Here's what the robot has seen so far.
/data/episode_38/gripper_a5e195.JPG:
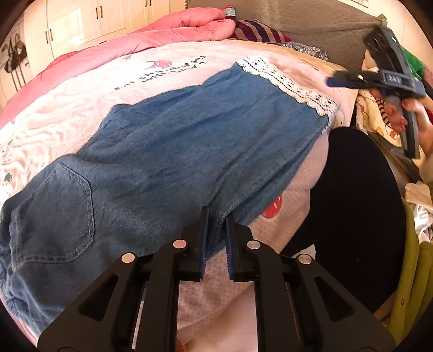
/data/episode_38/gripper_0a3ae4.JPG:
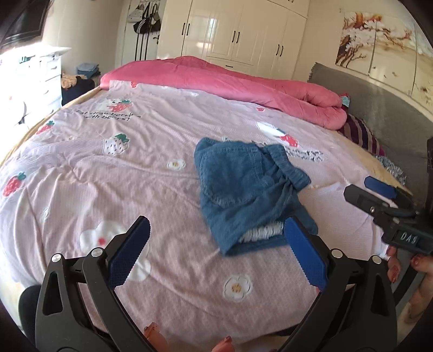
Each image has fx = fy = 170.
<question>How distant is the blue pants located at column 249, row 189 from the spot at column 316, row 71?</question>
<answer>approx. 2379 mm</answer>
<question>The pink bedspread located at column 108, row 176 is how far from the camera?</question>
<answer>approx. 246 mm</answer>
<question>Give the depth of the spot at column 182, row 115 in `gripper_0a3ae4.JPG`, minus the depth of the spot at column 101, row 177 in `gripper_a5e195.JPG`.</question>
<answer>368 mm</answer>
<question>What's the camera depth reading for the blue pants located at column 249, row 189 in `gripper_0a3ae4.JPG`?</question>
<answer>approx. 250 mm</answer>
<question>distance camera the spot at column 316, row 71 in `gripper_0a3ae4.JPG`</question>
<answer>approx. 1652 mm</answer>
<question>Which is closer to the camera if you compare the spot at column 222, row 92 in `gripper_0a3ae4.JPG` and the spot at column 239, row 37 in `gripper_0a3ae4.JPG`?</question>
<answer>the spot at column 222, row 92 in `gripper_0a3ae4.JPG`</answer>
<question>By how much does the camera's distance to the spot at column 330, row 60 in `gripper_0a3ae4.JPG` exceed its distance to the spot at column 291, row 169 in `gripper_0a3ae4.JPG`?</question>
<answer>approx. 1269 mm</answer>
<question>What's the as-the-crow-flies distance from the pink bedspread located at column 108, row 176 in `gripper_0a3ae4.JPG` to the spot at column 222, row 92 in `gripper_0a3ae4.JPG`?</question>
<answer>approx. 643 mm</answer>
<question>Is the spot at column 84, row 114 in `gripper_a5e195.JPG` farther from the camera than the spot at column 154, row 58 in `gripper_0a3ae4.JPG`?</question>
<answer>no</answer>
